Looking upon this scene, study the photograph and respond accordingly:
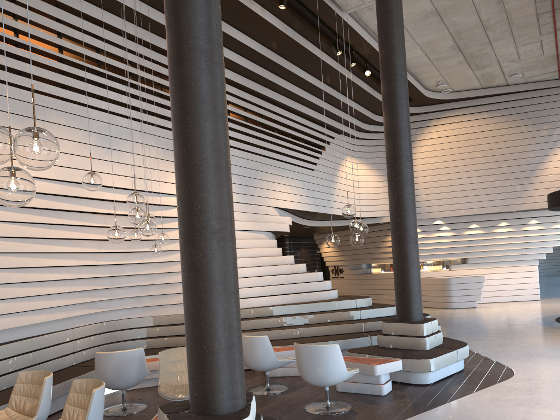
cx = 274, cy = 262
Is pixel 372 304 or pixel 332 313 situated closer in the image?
pixel 332 313

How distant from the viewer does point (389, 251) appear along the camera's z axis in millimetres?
15831

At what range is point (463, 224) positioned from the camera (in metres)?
14.6

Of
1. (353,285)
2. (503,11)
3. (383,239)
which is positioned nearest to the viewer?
(503,11)

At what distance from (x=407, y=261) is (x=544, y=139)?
30.0 feet

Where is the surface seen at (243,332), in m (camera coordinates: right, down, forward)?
(-0.51, 1.17, 8.02)

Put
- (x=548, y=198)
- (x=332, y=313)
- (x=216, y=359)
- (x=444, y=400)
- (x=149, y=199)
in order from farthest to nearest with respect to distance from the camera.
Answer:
(x=548, y=198) > (x=332, y=313) > (x=149, y=199) > (x=444, y=400) > (x=216, y=359)

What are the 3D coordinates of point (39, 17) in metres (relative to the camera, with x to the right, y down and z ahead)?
(-2.97, -3.09, 6.08)

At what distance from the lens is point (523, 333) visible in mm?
9297

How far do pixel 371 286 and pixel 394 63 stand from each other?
1092 centimetres

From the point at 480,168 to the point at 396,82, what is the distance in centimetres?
814

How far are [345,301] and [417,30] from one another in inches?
223

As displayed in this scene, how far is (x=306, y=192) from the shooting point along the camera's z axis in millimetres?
11711

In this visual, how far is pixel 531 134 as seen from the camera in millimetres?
13354

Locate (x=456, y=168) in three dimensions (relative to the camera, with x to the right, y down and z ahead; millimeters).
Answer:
(5287, -2716, 14010)

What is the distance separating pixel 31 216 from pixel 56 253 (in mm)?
649

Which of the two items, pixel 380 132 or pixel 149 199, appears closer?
pixel 149 199

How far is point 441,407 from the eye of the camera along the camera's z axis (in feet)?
16.9

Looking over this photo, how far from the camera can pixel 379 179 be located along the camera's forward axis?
1468 cm

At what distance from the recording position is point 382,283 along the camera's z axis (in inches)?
648

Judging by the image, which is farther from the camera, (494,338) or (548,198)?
(548,198)

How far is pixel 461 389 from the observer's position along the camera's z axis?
5.78 meters

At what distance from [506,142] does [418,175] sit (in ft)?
8.22
